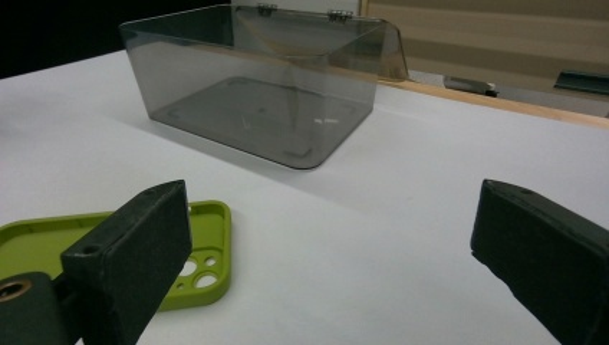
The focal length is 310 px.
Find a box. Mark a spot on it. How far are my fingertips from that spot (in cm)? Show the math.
Where the fingertips would meet: at (328, 190), depth ≈ 11.2 cm
Box: at (256, 75), depth ≈ 24.1 cm
Forward = object depth − fingertip depth = 24.1 − 11.2 = 12.9 cm
Right of the fingertips ≈ -4.6 cm
Down from the fingertips ≈ -8.1 cm
Distance = √(forward² + right² + down²) = √(12.9² + (-4.6)² + (-8.1)²) = 15.9 cm
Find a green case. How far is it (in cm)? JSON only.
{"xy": [35, 239], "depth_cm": 20.5}
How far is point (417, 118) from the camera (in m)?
0.355
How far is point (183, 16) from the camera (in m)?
0.365
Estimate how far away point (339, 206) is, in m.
0.236
